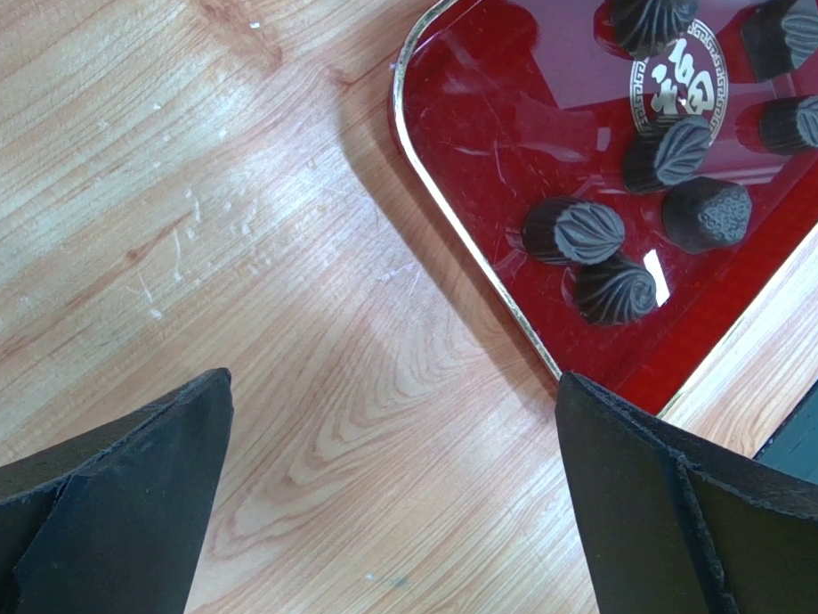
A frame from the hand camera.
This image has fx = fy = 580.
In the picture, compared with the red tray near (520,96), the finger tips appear lower.
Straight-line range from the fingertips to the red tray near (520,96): 0.111 metres.
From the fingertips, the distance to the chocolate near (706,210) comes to 0.151 metres.
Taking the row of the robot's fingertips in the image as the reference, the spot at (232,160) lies above it.
